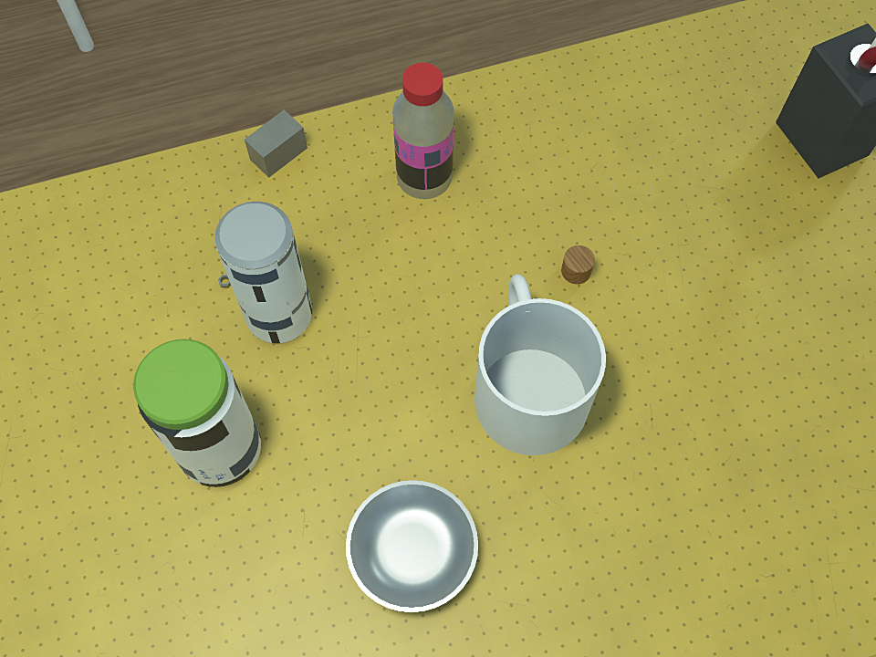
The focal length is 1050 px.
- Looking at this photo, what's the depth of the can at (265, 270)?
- around 28.0 inches
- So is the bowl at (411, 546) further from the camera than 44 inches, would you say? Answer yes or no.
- no
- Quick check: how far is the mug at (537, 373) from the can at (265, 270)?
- around 9.1 inches
